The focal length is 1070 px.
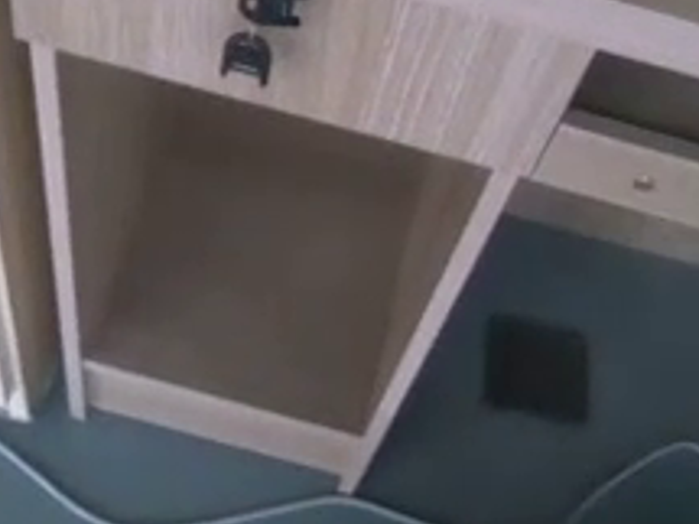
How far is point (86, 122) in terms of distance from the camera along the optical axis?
0.722 meters

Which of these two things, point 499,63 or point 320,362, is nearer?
point 499,63

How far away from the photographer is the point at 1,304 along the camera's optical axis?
32.37 inches

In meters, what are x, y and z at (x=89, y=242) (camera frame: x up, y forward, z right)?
(0.016, 0.846, -0.211)

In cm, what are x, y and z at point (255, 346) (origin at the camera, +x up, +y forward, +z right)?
(-7.8, 99.7, -9.3)

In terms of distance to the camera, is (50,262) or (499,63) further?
(50,262)

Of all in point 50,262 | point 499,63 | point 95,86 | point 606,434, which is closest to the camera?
point 499,63

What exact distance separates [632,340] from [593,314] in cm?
5.0

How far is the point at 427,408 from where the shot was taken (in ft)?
3.691

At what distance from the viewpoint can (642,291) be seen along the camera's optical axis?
125.0cm

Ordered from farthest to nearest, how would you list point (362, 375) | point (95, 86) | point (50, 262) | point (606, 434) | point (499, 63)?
1. point (606, 434)
2. point (362, 375)
3. point (50, 262)
4. point (95, 86)
5. point (499, 63)

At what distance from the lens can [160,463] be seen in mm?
1054

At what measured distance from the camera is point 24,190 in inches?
29.82

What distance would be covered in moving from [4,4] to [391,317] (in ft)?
1.696

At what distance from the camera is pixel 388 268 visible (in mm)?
1065

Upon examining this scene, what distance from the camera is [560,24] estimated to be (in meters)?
0.474

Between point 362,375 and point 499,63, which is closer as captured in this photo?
point 499,63

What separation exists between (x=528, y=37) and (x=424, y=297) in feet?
1.029

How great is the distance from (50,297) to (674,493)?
2.153 feet

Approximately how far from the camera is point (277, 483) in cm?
106.4

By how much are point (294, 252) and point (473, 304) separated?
24.5 cm

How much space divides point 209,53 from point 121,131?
305 mm

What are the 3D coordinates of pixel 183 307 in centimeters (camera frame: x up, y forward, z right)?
(-4.2, 100.3, -16.1)
